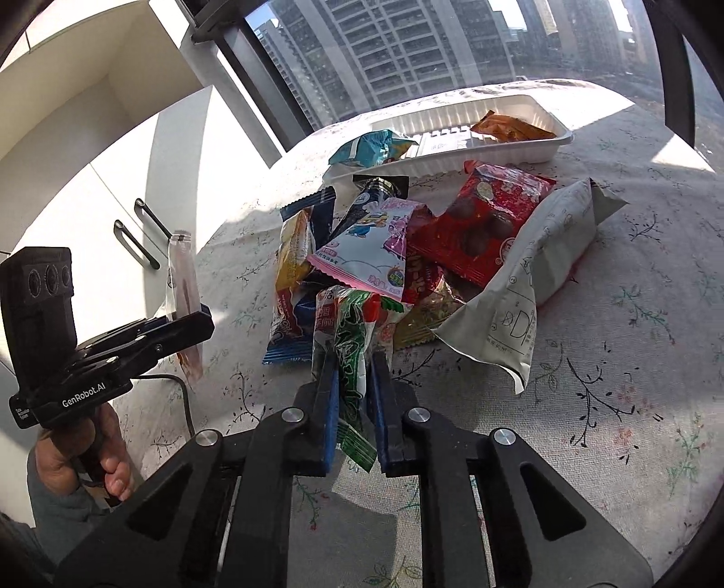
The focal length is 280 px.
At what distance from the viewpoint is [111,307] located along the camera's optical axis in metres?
0.384

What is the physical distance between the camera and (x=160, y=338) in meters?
0.156

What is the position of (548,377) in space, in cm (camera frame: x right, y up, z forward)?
(9.8, -3.8, 10.8)

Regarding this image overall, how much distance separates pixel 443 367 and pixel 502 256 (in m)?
0.070

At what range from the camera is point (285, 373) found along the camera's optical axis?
0.217 meters

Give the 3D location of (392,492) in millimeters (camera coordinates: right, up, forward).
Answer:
(21, -94, 112)

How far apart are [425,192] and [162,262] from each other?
506mm

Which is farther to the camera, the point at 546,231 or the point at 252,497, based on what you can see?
the point at 546,231

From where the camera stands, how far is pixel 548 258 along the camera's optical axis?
0.356ft

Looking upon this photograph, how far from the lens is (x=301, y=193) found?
0.411m

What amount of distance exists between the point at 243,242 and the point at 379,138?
0.788 ft

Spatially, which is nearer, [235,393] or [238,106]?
[235,393]

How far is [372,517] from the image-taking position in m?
0.108

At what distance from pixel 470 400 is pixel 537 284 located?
0.066 m

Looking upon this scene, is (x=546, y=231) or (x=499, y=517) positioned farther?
(x=546, y=231)

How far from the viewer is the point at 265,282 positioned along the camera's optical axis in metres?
0.305

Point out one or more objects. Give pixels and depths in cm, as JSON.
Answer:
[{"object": "green-and-white packet", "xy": [355, 348], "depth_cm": 10.4}, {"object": "grey pouch", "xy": [543, 272], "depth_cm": 11.0}, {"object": "red packet", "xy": [493, 222], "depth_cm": 14.3}]

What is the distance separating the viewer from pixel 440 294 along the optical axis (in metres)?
0.156
